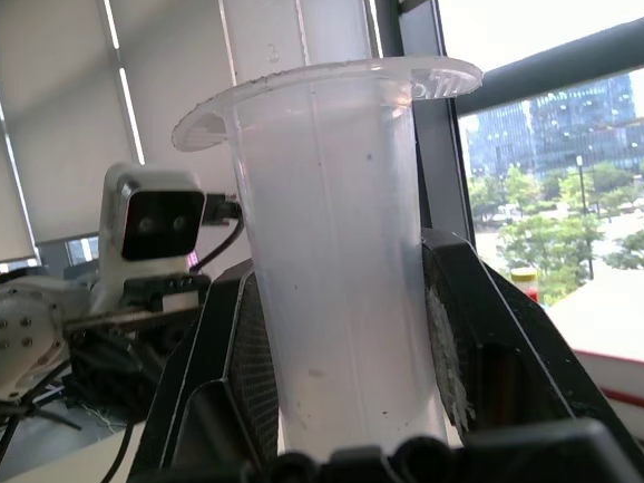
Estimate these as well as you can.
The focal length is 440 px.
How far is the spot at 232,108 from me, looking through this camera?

3.2 inches.

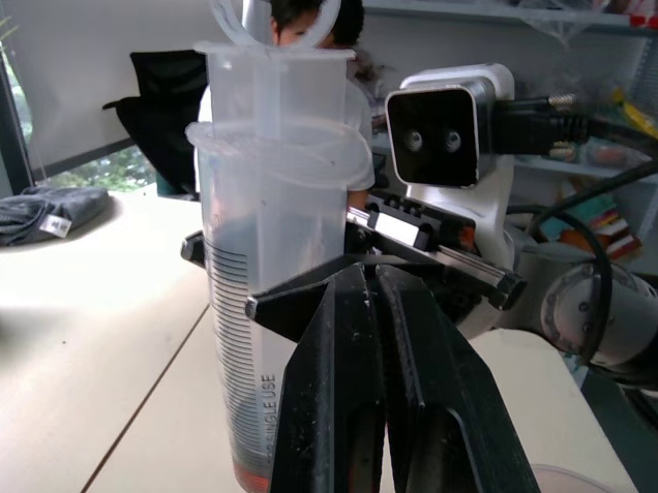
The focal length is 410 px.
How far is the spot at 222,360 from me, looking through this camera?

5.8 inches.

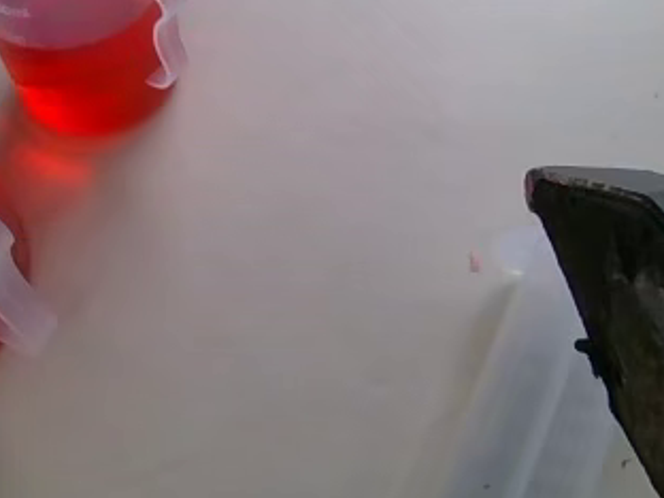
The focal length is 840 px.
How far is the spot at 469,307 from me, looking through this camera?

9.8 inches.

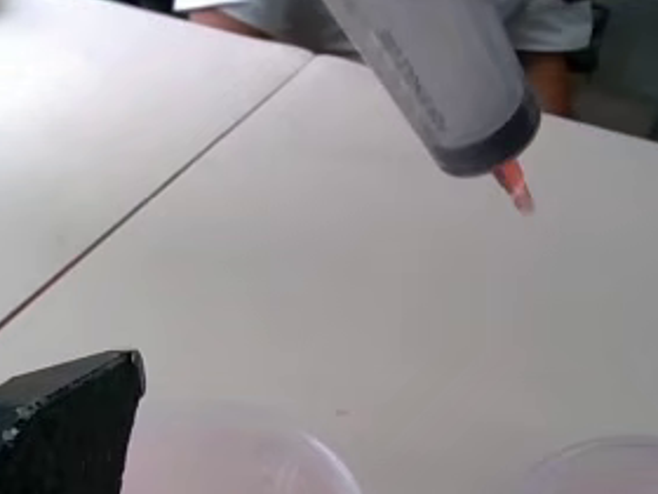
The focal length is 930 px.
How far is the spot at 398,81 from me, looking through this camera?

10.8 inches.

